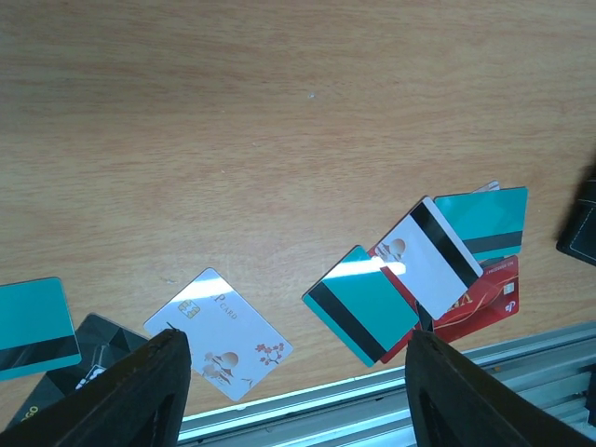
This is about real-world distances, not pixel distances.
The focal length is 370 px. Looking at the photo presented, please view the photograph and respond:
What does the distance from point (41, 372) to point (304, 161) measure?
0.193 m

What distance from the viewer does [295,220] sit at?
0.228 metres

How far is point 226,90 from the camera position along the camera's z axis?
198 millimetres

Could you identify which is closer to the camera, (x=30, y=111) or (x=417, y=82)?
(x=30, y=111)

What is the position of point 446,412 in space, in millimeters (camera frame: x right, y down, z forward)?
(32, 41, 77)

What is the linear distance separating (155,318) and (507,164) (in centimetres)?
26.6

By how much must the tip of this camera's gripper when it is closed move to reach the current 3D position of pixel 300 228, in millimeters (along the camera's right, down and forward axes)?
(3, -29, 135)

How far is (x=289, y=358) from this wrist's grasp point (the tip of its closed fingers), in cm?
16.7

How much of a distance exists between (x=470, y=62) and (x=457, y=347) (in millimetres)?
217

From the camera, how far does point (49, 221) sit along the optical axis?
0.616ft

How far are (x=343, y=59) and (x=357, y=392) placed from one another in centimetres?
23.7

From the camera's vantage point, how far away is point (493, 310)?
0.975 feet

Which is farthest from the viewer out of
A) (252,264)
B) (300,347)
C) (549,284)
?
(549,284)

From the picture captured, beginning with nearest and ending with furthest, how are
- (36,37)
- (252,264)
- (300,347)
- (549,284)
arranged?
(36,37), (252,264), (300,347), (549,284)

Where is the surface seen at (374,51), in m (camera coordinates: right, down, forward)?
(0.048, -0.101, 0.217)

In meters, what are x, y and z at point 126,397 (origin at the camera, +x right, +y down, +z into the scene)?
(-0.031, 0.033, 0.067)

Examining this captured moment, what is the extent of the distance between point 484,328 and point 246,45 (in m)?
0.281

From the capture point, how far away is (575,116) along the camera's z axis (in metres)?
0.276

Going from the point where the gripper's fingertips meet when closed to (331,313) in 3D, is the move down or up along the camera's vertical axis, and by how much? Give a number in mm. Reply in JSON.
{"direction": "down", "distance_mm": 30}

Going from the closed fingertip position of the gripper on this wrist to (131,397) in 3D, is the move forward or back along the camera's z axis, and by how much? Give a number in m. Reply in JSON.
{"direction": "back", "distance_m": 0.026}

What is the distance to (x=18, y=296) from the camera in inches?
7.53

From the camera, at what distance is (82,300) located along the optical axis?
202mm

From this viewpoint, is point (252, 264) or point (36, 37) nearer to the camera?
point (36, 37)

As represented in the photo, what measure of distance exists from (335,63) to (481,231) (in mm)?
166

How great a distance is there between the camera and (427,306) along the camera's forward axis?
27.5cm

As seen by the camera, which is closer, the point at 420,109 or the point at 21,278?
the point at 21,278

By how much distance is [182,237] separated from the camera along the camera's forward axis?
0.689ft
